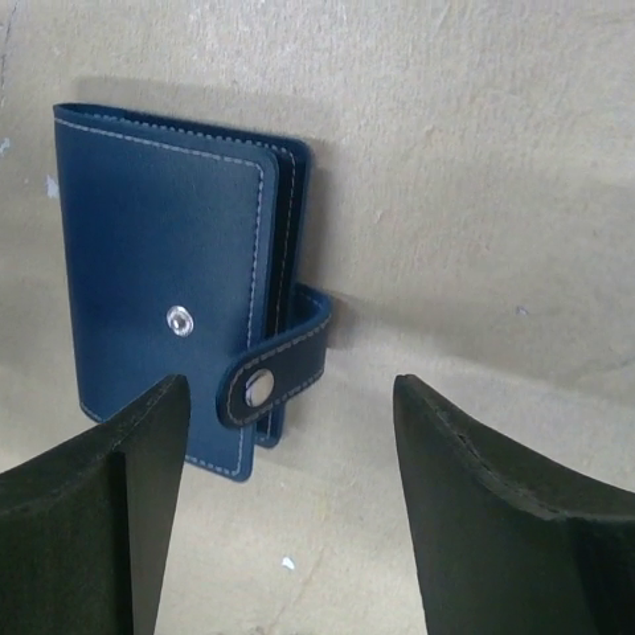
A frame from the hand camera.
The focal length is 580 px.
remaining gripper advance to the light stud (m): 0.025
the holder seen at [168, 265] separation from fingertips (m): 0.048
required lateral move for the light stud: left
